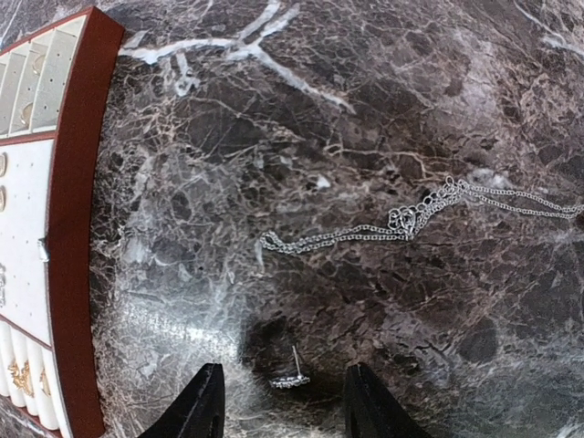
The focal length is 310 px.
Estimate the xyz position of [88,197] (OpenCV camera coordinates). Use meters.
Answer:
(-0.085, -0.010, 0.118)

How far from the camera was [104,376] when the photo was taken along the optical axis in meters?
0.123

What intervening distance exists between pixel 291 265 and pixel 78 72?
0.116m

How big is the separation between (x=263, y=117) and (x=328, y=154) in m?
0.026

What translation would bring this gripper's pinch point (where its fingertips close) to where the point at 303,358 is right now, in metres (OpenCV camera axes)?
(0.007, -0.004, 0.008)

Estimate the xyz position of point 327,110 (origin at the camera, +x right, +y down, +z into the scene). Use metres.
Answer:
(0.015, -0.036, 0.099)

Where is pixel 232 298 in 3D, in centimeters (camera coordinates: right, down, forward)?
(-1.8, 2.8, 10.7)

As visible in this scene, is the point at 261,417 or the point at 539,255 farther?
the point at 261,417

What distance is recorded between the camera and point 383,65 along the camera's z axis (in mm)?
95

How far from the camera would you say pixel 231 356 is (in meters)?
0.108

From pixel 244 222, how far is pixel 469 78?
0.309 ft

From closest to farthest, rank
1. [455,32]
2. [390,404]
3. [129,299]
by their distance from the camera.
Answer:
1. [390,404]
2. [455,32]
3. [129,299]

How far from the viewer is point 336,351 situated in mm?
99

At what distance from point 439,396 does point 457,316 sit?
3.2 centimetres

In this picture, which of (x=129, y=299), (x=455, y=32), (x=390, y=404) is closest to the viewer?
(x=390, y=404)

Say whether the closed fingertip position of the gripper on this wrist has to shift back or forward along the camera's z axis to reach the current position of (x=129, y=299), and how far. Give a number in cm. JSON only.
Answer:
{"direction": "forward", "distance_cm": 2.4}

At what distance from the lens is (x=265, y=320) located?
104 millimetres

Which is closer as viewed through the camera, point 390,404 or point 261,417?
point 390,404

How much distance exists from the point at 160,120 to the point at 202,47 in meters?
0.034

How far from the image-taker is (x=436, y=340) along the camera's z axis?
9.2 centimetres

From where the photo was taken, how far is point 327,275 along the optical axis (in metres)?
0.100

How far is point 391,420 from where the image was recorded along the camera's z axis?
61mm

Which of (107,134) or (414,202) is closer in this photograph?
(414,202)

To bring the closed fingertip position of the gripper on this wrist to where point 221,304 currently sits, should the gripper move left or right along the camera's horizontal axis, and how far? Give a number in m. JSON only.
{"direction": "left", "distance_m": 0.023}

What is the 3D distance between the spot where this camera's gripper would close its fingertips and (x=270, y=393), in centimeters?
1.8

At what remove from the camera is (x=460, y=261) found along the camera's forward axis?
90mm
